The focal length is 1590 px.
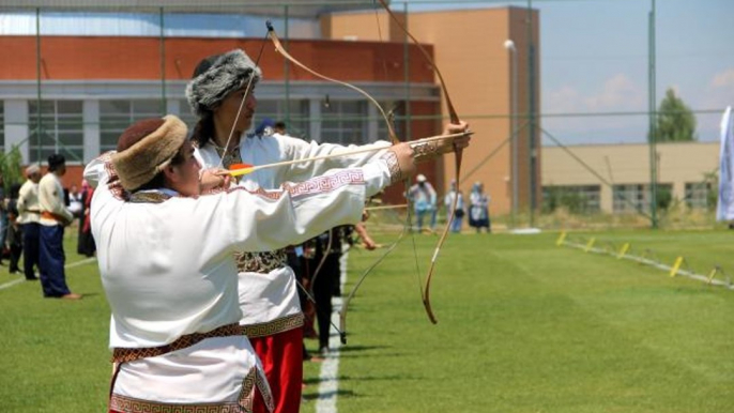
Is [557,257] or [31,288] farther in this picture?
[557,257]

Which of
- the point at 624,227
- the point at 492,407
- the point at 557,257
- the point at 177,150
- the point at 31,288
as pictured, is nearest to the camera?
the point at 177,150

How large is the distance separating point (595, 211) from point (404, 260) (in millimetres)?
15971

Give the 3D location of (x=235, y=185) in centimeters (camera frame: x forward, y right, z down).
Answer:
(539, -44, -7)

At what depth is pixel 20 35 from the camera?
4044 cm

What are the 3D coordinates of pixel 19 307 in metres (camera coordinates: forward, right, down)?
(18.92, -4.13, 1.20)

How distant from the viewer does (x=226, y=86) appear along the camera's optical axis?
638 cm

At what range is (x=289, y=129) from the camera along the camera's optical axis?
40.0 m

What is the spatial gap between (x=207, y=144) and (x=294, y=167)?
0.37 meters

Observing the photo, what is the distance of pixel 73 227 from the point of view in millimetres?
41094

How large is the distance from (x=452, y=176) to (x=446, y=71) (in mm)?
6539

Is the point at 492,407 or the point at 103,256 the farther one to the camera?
the point at 492,407

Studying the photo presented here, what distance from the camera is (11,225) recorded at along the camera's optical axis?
2572 cm

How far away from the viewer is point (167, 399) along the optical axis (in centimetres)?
490

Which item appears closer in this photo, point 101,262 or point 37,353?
point 101,262

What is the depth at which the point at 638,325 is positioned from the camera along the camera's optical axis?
15656 mm

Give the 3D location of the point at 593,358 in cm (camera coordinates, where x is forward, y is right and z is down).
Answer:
(1292, 184, 124)

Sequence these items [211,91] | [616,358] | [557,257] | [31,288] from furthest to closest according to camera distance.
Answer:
[557,257], [31,288], [616,358], [211,91]

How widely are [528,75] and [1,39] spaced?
16.4 metres

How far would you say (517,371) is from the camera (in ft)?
40.1

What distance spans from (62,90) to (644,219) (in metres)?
15.9

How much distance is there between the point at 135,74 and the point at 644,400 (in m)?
33.7

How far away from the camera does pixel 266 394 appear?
5.19 metres
